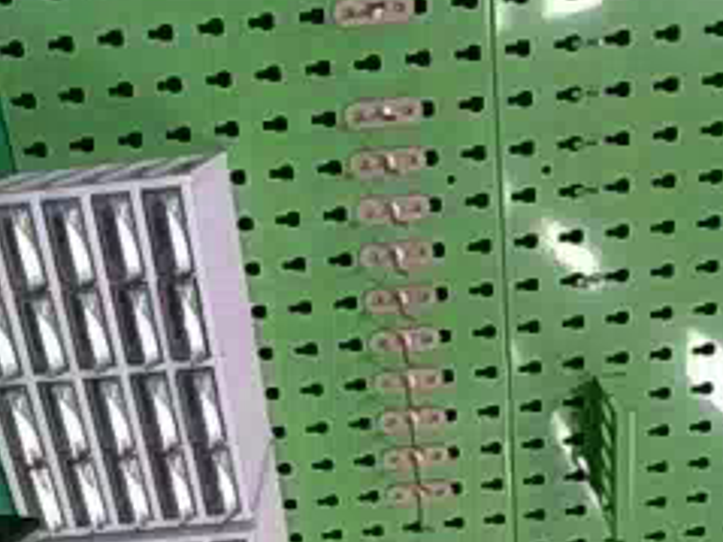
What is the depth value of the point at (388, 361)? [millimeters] 737 mm
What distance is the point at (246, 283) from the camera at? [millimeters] 703 mm
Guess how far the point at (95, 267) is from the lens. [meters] 0.538 m
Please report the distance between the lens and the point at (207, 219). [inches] 22.3 in
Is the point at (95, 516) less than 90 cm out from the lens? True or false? True
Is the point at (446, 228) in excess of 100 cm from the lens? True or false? False
